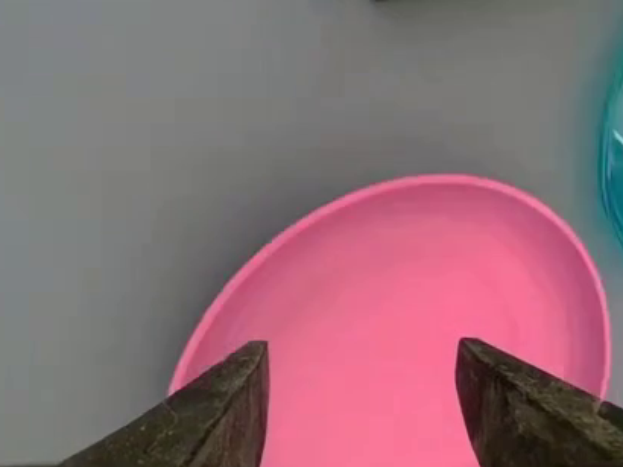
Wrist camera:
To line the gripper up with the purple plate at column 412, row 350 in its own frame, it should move 3 cm to the right and 4 cm down.
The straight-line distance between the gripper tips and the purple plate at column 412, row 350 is 10 cm.
